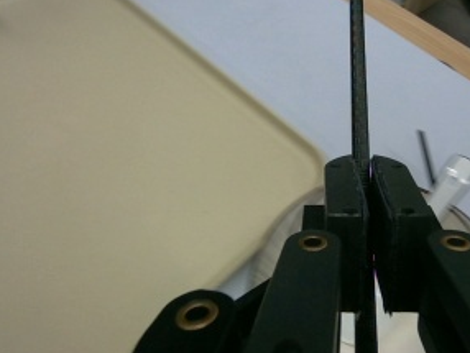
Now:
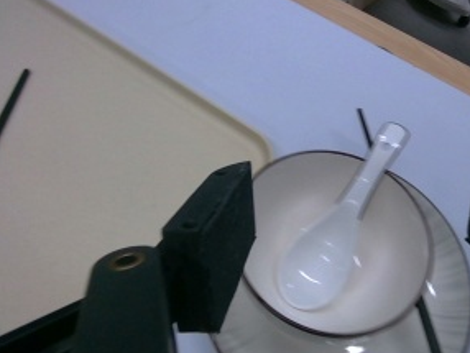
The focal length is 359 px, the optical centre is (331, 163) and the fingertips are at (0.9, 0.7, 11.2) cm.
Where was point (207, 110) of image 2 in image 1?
[267, 119]
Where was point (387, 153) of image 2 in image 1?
[453, 188]
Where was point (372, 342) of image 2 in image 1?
out of view
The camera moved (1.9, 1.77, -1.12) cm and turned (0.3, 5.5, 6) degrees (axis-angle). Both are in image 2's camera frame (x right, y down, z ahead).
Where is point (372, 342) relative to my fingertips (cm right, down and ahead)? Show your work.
Match in image 1: out of view, so can't triangulate
Depth by eye ≈ 22.7 cm
Right of the camera = (x − centre x) × depth ÷ focal length = (372 − 331) × 22.7 ÷ 359 = 2.6 cm
Down from the camera = (y − centre y) × depth ÷ focal length = (342 − 163) × 22.7 ÷ 359 = 11.3 cm
Offset = (right, down, depth) − fingertips = (2.6, 11.3, 22.7) − (0.9, 0.7, 11.2) = (1.7, 10.6, 11.5) cm
Between the fingers? no
